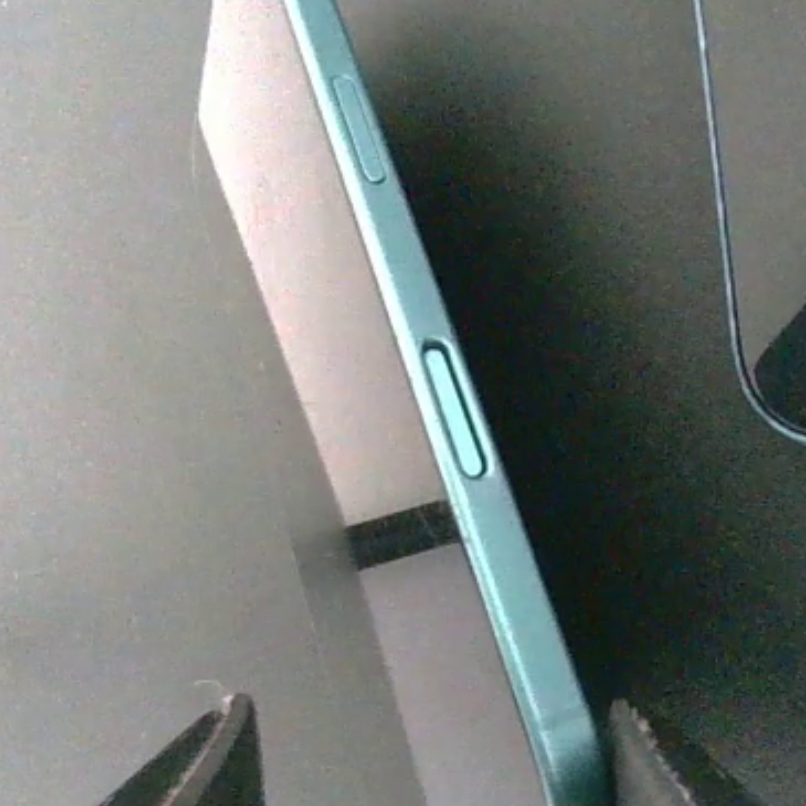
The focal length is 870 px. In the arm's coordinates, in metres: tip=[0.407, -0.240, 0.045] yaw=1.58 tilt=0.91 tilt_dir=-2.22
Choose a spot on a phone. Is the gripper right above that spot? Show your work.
Phone: pixel (480, 754)
Spot straight below the gripper: (474, 744)
Error right in the picture ~ 0.000 m
Error up in the picture ~ -0.001 m
Picture right, in the arm's axes = (cos(yaw), sin(yaw)) = (cos(1.58), sin(1.58)) = (-0.009, 1.000)
Picture up, in the arm's axes = (-sin(yaw), cos(yaw)) = (-1.000, -0.009)
Move = error right * picture right + error up * picture up = 0.000 * (-0.009, 1.000) + (-0.001) * (-1.000, -0.009) = (0.001, 0.000) m
Target = tip + move = (0.407, -0.240) + (0.001, 0.000) = (0.408, -0.240) m
Distance to move = sqrt(0.001**2 + 0.000**2) = 0.001 m
Lined up (within 0.02 m)? 0.001 < 0.02, so yes
